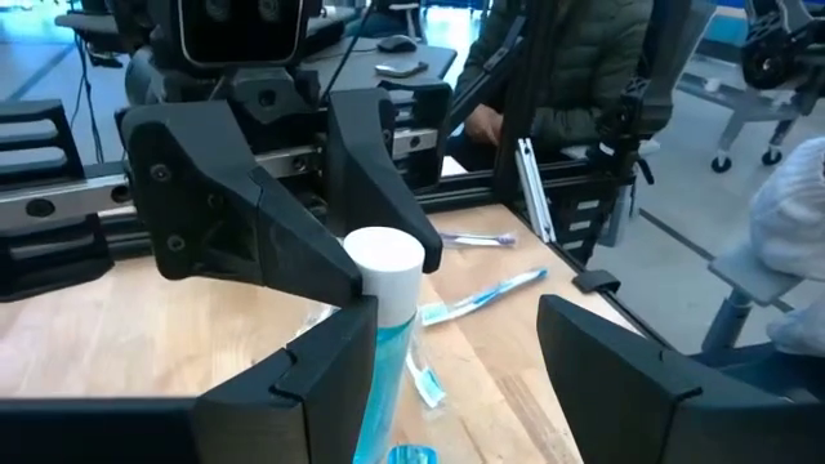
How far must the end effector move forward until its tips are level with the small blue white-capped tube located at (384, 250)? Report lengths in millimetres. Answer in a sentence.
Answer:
I'd say 8 mm.
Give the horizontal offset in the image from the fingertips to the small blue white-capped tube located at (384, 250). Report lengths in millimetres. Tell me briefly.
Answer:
Approximately 18 mm to the left.
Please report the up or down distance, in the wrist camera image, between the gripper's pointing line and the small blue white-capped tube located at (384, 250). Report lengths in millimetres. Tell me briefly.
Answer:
Estimate: 13 mm up.
